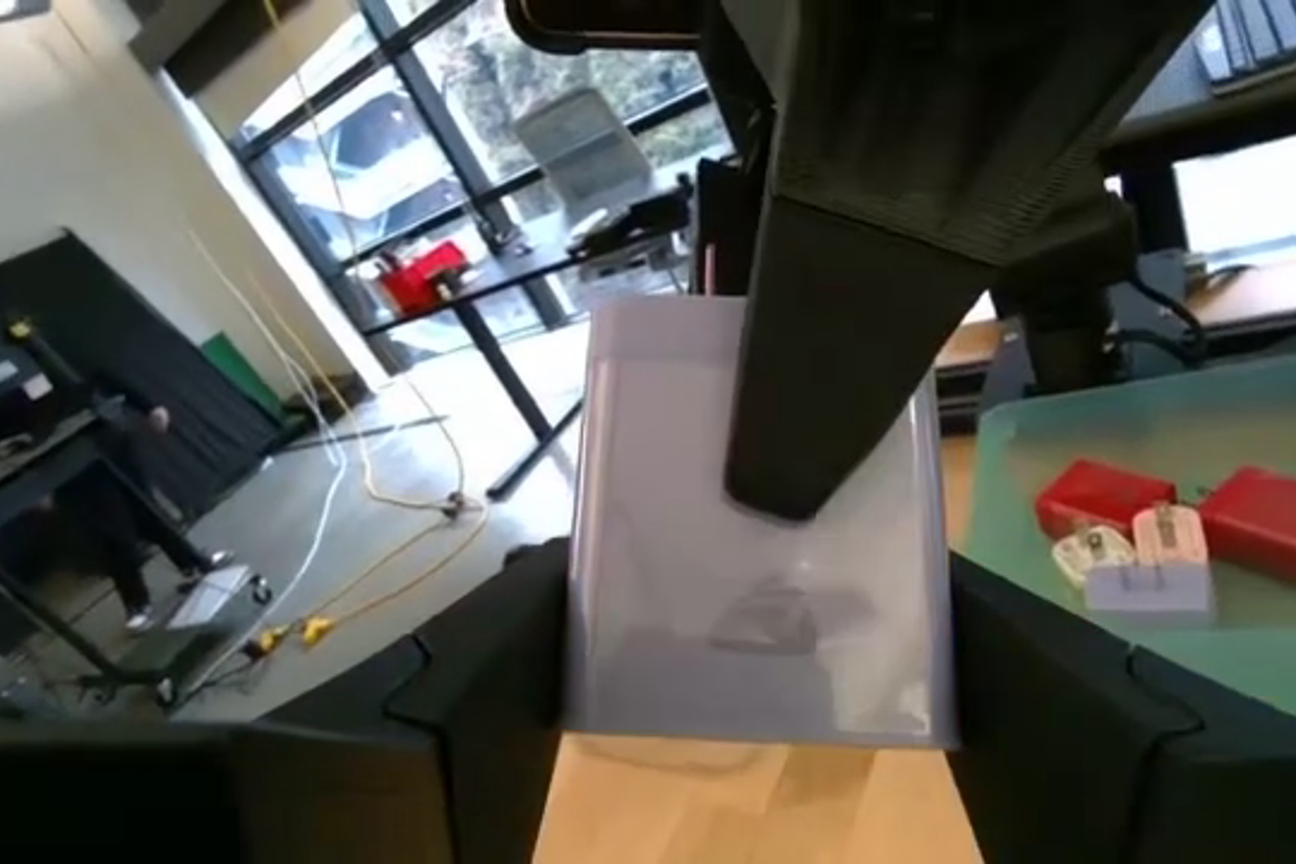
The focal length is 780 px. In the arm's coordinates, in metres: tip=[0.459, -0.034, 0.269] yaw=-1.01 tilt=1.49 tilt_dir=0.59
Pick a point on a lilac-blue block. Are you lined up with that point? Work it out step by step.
Lilac-blue block: at (759, 603)
Going straight down, the gripper lands at: (741, 575)
Offset right in the picture ~ 0.004 m
Offset up in the picture ~ -0.018 m
Picture right, in the arm's axes = (cos(yaw), sin(yaw)) = (cos(-1.01), sin(-1.01)) = (0.532, -0.847)
Picture up, in the arm's axes = (-sin(yaw), cos(yaw)) = (0.847, 0.532)
Move = offset right * picture right + offset up * picture up = 0.004 * (0.532, -0.847) + (-0.018) * (0.847, 0.532) = (-0.013, -0.013) m
Target = tip + move = (0.459, -0.034) + (-0.013, -0.013) = (0.446, -0.047) m
Distance to move = sqrt((-0.013)**2 + (-0.013)**2) = 0.018 m
Lined up (within 0.02 m)? 0.018 < 0.02, so yes
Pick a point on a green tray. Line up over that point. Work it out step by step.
Green tray: at (1023, 483)
Going straight down, the gripper lands at: (741, 575)
Offset right in the picture ~ 0.126 m
Offset up in the picture ~ 0.322 m
Picture right, in the arm's axes = (cos(yaw), sin(yaw)) = (cos(-1.01), sin(-1.01)) = (0.532, -0.847)
Picture up, in the arm's axes = (-sin(yaw), cos(yaw)) = (0.847, 0.532)
Move = offset right * picture right + offset up * picture up = 0.126 * (0.532, -0.847) + 0.322 * (0.847, 0.532) = (0.340, 0.065) m
Target = tip + move = (0.459, -0.034) + (0.340, 0.065) = (0.799, 0.031) m
Distance to move = sqrt(0.340**2 + 0.065**2) = 0.346 m
Already lined up (within 0.02 m)? 0.346 >= 0.02, so no
